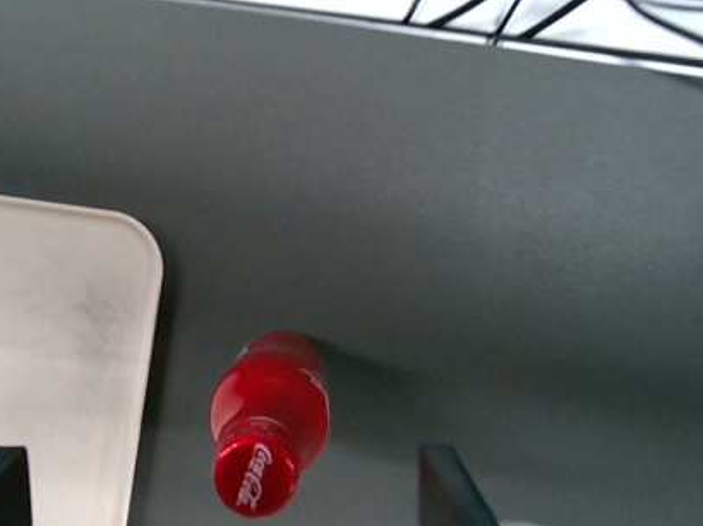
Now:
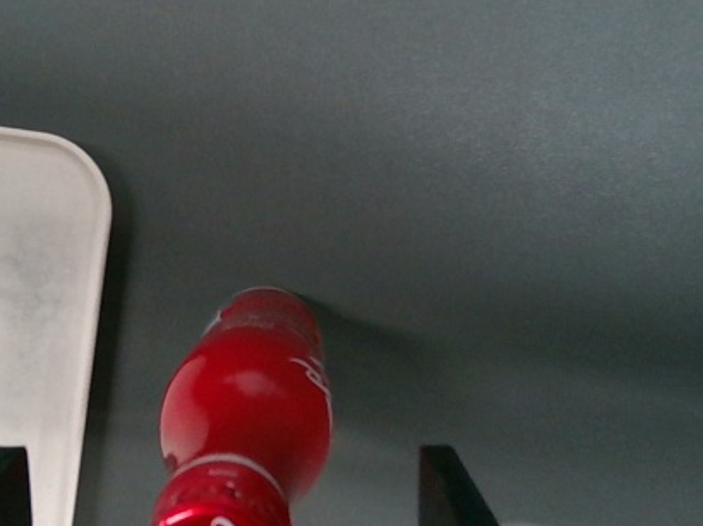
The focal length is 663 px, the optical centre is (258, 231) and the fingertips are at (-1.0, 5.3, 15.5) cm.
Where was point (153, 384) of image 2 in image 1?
[192, 406]
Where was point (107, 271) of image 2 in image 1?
[158, 317]
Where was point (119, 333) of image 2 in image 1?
[166, 367]
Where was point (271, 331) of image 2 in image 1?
[286, 353]
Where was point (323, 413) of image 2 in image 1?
[322, 406]
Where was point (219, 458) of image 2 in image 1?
[256, 418]
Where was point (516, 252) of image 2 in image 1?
[474, 301]
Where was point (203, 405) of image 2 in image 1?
[241, 394]
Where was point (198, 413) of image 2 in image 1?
[238, 398]
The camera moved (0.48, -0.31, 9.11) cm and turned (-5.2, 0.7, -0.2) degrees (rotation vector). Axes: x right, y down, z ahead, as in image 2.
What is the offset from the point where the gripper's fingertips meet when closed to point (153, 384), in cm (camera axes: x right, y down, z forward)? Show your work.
Same point in image 1: (192, 406)
Lens distortion: small
Without the rotation = (192, 406) rotated by (5.2, -0.7, 0.2) degrees = (185, 343)
Shift in y = 343 - 384 = -41 px
Pixels from centre = 343 - 231 = 112 px
Depth = (focal length × move down - pixels from centre × move ahead) / shift = (663 × (-0.31) - 112 × 9.11) / (-41) = (-205.53 - 1020.32) / (-41) = -1225.85 / (-41) = 29.9 cm
Right of the camera = (x - centre x) × depth / focal length = (153 - 258) × 29.9 / 663 = -4.7 cm
Down from the camera = (y - centre y) × depth / focal length = (384 - 231) × 29.9 / 663 = 6.9 cm
Offset = (right, down, depth) - fingertips = (-4.7, 6.9, 29.9) - (-1.0, 5.3, 15.5) = (-3.7, 1.6, 14.4) cm
If I closed now, would that point be between the fingertips? no
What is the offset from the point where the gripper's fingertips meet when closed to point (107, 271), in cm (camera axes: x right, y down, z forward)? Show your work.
Same point in image 1: (158, 317)
Lens distortion: small
Without the rotation = (158, 317) rotated by (5.2, -0.7, 0.2) degrees = (150, 256)
Shift in x = 150 - 107 = 43 px
Pixels from centre = 150 - 258 = -108 px
Depth = (focal length × move right - pixels from centre × move ahead) / shift = (663 × 0.48 - (-108) × 9.11) / 43 = (318.24 - (-983.88)) / 43 = 1302.12 / 43 = 30.3 cm
Right of the camera = (x - centre x) × depth / focal length = (107 - 258) × 30.3 / 663 = -6.9 cm
Down from the camera = (y - centre y) × depth / focal length = (271 - 231) × 30.3 / 663 = 1.8 cm
Offset = (right, down, depth) - fingertips = (-6.9, 1.8, 30.3) - (-1.0, 5.3, 15.5) = (-5.9, -3.5, 14.8) cm
If I closed now, would that point be between the fingertips? no
